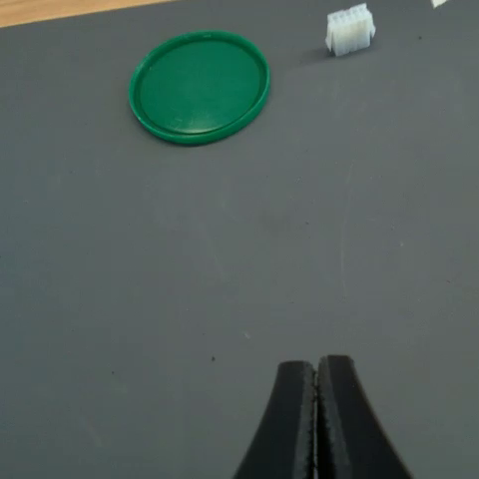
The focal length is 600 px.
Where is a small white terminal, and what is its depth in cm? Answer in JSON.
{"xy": [350, 31], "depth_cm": 37.1}
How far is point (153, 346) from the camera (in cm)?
30.1
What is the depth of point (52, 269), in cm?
32.8
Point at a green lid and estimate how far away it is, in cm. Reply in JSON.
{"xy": [200, 87], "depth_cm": 37.9}
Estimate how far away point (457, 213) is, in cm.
32.0
